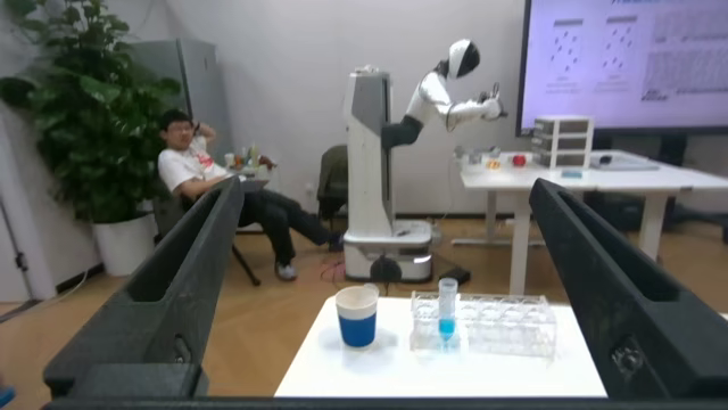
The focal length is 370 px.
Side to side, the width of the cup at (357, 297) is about 6.5 centimetres.
